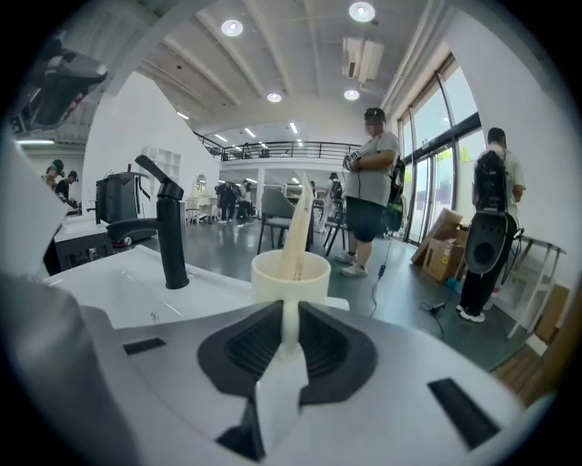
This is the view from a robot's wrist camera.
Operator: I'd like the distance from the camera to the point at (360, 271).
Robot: 1416 millimeters
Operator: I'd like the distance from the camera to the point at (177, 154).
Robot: 2854 millimeters
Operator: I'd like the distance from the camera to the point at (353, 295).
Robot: 1102 millimeters
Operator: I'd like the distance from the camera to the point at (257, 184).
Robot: 6606 millimeters
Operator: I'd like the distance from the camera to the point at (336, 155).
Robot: 5676 millimeters
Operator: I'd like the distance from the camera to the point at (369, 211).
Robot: 1170 millimeters
